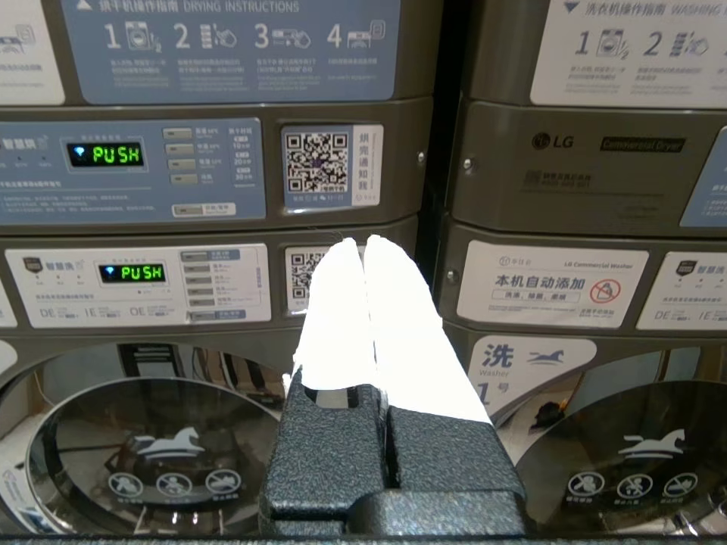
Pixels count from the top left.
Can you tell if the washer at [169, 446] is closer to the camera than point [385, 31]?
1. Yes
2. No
2. No
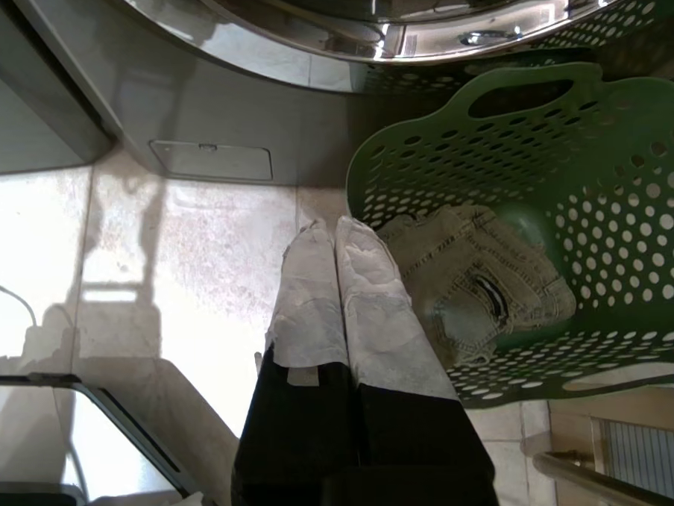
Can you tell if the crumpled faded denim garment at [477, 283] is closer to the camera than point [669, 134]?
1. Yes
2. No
2. No
